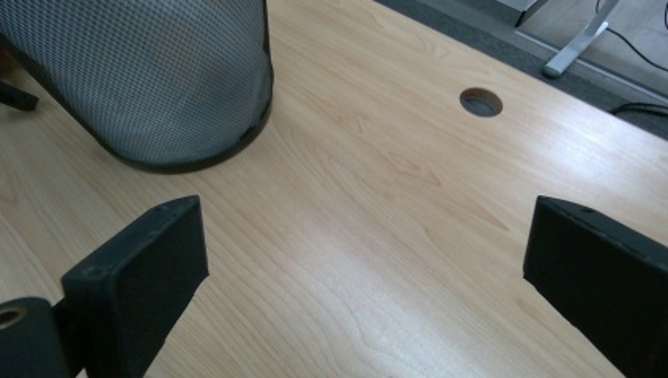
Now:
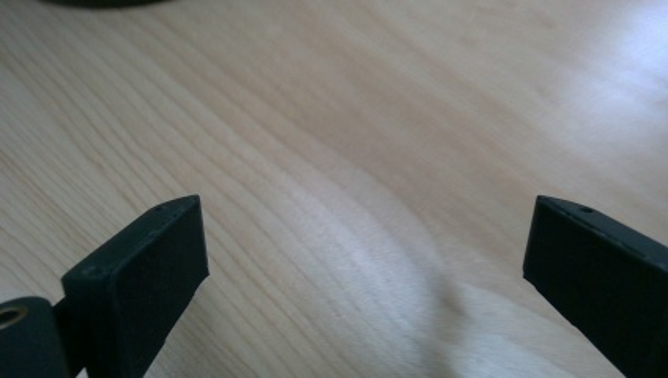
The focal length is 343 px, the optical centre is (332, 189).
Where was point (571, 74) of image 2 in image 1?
[446, 218]
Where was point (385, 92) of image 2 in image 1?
[337, 232]
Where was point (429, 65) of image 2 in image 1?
[364, 212]
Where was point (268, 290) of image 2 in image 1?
[270, 353]
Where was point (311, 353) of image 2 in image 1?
out of view
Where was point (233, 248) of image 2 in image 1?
[252, 330]
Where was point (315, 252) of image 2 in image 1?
[295, 332]
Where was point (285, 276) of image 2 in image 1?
[279, 345]
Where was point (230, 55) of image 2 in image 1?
[248, 207]
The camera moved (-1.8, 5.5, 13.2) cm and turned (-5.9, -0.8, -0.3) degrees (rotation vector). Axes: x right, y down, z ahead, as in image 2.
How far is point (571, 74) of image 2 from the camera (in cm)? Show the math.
Same point in image 1: (446, 218)
Lens distortion: small
With the camera's turn undone = (446, 218) rotated by (5.9, 0.8, 0.3) degrees = (451, 183)
Disparity in x = 451 − 571 = -120 px
Pixels from centre = 451 − 332 = 119 px
Depth = (focal length × move right − pixels from centre × move ahead) ÷ disparity = (343 × (-1.8) − 119 × 13.2) ÷ (-120) = (-617.4 − 1570.8) ÷ (-120) = -2188.2 ÷ (-120) = 18.2 cm
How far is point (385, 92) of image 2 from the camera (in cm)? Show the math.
Same point in image 1: (337, 232)
Lens distortion: small
With the camera's turn undone = (337, 232) rotated by (5.9, 0.8, 0.3) degrees = (342, 197)
Disparity in y = 197 − 92 = 105 px
Pixels from centre = 197 − 189 = 8 px
Depth = (focal length × move down − pixels from centre × move ahead) ÷ disparity = (343 × 5.5 − 8 × 13.2) ÷ 105 = (1886.5 − 105.6) ÷ 105 = 1780.9 ÷ 105 = 17.0 cm
